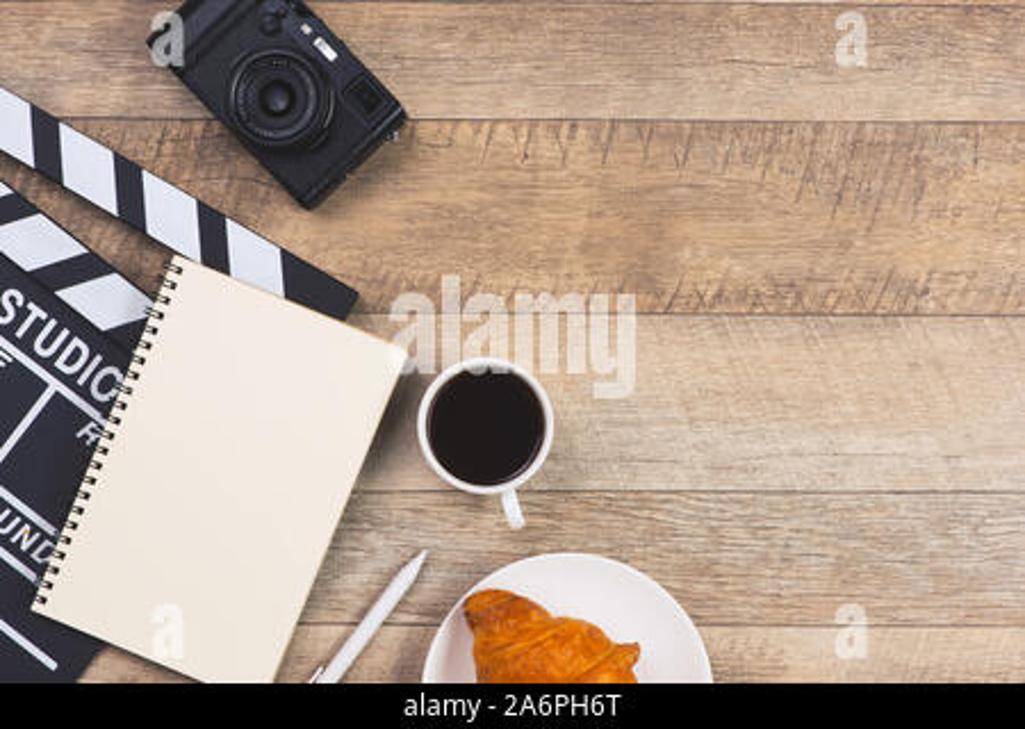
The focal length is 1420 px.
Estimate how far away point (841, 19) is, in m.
0.806
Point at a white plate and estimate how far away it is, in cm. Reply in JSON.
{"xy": [593, 604], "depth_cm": 78.3}
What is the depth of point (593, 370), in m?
0.801
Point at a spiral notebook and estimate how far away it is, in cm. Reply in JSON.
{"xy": [222, 477], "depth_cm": 78.3}
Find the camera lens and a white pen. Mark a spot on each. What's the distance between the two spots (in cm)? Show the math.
Camera lens: pixel (281, 99), depth: about 77.5 cm
White pen: pixel (370, 623), depth: about 78.9 cm
Offset across the image: about 29.1 cm
Depth offset = 78.9 - 77.5 = 1.4 cm
Distance = sqrt(offset across the image^2 + depth offset^2) = sqrt(29.1^2 + 1.4^2) = 29.1 cm
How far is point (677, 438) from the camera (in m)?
0.802
